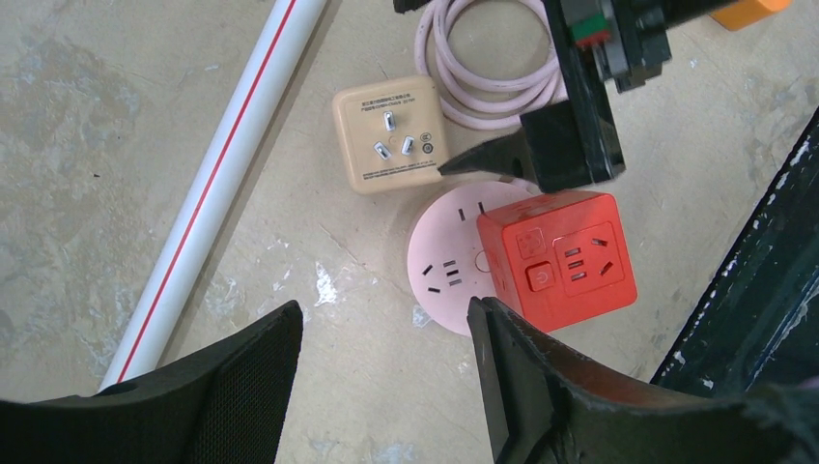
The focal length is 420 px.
Q1. If the beige square plug block at pixel (387, 115)'s image x-coordinate (increasing rightward) were mistakenly reported using the red square socket adapter at pixel (552, 237)'s, would the value be too small or too large?
A1. too large

Q2. Which way do you tap the red square socket adapter at pixel (552, 237), left or right in this view, to close the gap between it and the beige square plug block at pixel (387, 115)?
A2. left

Q3. Which is nearer to bumping into the bottom border of the picture: the beige square plug block at pixel (387, 115) or the round pink socket at pixel (447, 268)?
A3. the round pink socket

